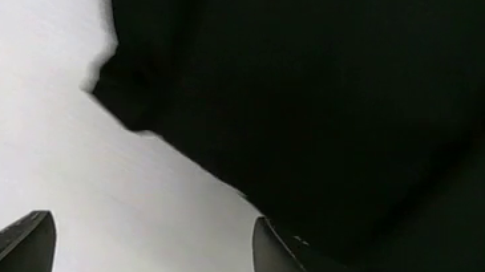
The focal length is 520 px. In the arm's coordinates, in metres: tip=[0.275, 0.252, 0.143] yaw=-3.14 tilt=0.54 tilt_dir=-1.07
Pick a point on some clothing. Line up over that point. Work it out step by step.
Clothing: at (358, 25)
Going straight down, the gripper lands at: (227, 112)
Gap right in the picture ≈ 0.054 m
Gap up in the picture ≈ 0.043 m
Picture right, in the arm's axes = (cos(yaw), sin(yaw)) = (cos(-3.14), sin(-3.14)) = (-1.000, -0.002)
Picture up, in the arm's axes = (-sin(yaw), cos(yaw)) = (0.002, -1.000)
Move = gap right × picture right + gap up × picture up = 0.054 × (-1.000, -0.002) + 0.043 × (0.002, -1.000) = (-0.054, -0.043) m
Target = tip + move = (0.275, 0.252) + (-0.054, -0.043) = (0.221, 0.209) m
Length of the move = √((-0.054)² + (-0.043)²) = 0.069 m
Lined up to begin with (within 0.02 m)? 0.069 ≥ 0.02, so no
